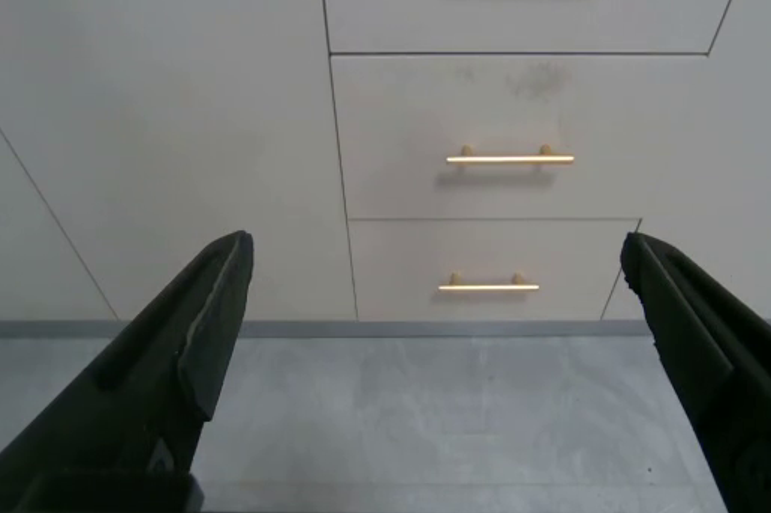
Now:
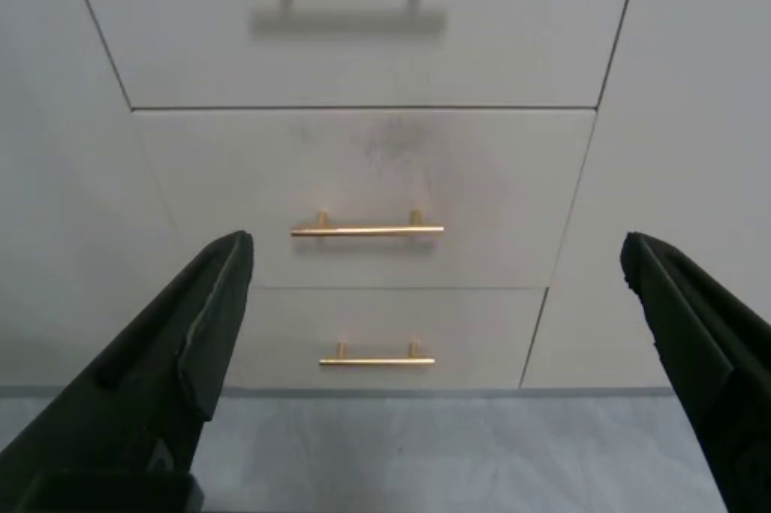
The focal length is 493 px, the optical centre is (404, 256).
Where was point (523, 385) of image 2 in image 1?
[604, 316]
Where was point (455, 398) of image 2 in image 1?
[535, 336]
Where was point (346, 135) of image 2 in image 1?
[503, 77]
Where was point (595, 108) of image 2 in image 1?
[706, 54]
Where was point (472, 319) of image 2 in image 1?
[572, 249]
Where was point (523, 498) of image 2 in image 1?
[605, 415]
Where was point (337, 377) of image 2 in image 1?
[444, 309]
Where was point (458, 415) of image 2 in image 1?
[540, 349]
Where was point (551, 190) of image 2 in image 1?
[658, 127]
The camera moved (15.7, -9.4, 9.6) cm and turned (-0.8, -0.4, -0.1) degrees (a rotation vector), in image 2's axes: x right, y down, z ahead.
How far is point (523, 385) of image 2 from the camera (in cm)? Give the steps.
Match in image 1: (604, 316)
Lens distortion: small
Without the rotation = (604, 316) rotated by (0.8, 0.4, 0.1) degrees = (608, 310)
Shift in x = 608 − 523 = 85 px
Pixels from centre = 608 − 404 = 204 px
Depth = (focal length × move right − pixels from centre × move ahead) ÷ shift = (493 × 15.7 − 204 × 9.6) ÷ 85 = (7740.1 − 1958.4) ÷ 85 = 5781.7 ÷ 85 = 68.0 cm
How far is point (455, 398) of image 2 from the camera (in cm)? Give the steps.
Match in image 1: (535, 336)
Lens distortion: small
Without the rotation = (535, 336) rotated by (0.8, 0.4, 0.1) degrees = (538, 329)
Shift in x = 538 − 455 = 83 px
Pixels from centre = 538 − 404 = 134 px
Depth = (focal length × move right − pixels from centre × move ahead) ÷ shift = (493 × 15.7 − 134 × 9.6) ÷ 83 = (7740.1 − 1286.4) ÷ 83 = 6453.7 ÷ 83 = 77.8 cm
